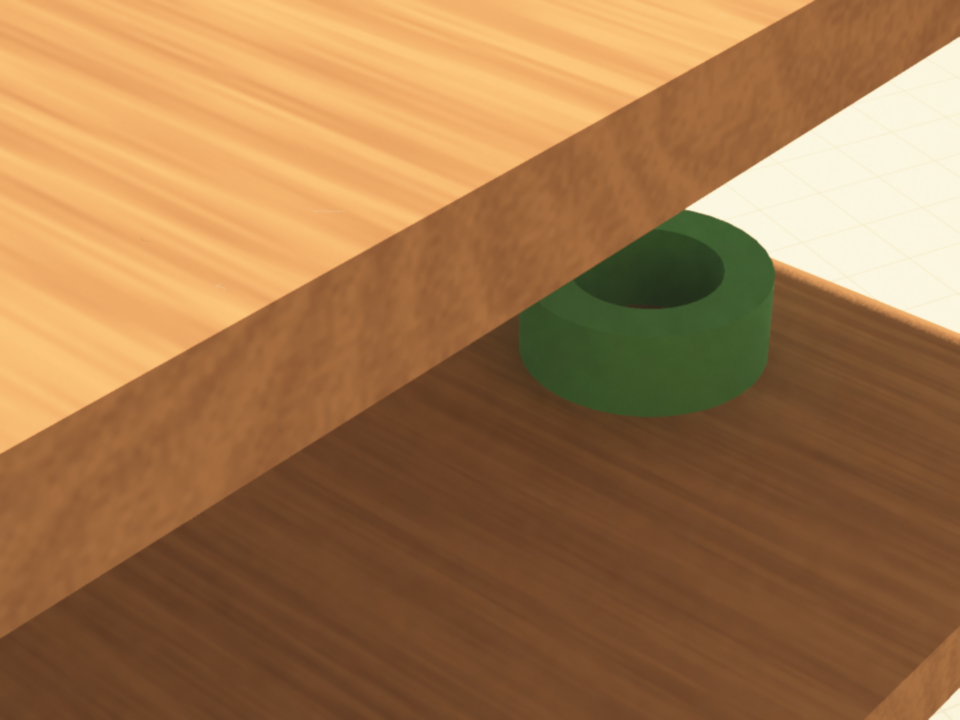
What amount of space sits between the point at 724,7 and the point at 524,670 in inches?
5.76

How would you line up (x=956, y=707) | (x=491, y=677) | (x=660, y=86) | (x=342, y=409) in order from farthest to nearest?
(x=956, y=707) > (x=491, y=677) > (x=660, y=86) > (x=342, y=409)

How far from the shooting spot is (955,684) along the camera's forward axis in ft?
1.19

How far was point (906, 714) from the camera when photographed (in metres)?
0.35

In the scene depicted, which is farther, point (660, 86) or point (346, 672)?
point (346, 672)

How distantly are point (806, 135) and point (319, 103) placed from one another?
65.2 centimetres

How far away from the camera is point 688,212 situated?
0.44 m

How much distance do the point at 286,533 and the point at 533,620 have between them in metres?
0.05

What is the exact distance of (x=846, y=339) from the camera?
430 mm

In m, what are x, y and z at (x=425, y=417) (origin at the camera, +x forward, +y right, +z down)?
(0.407, -0.011, 0.011)

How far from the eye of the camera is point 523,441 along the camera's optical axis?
1.312 ft

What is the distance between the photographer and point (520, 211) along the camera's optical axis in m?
0.21

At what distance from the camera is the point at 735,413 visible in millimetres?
407

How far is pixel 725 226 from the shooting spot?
1.416 feet

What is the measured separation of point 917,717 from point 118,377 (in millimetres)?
220

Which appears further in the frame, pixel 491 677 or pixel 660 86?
pixel 491 677

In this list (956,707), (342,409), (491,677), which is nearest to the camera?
(342,409)

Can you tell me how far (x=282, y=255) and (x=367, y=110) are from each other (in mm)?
30

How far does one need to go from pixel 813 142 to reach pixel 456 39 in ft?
2.07

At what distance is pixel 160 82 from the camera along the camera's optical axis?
0.717 feet

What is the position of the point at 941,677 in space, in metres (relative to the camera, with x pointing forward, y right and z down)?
(0.356, 0.081, 0.056)

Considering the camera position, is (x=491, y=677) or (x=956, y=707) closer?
(x=491, y=677)

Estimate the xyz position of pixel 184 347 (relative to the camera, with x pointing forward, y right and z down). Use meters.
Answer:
(0.175, -0.025, -0.001)
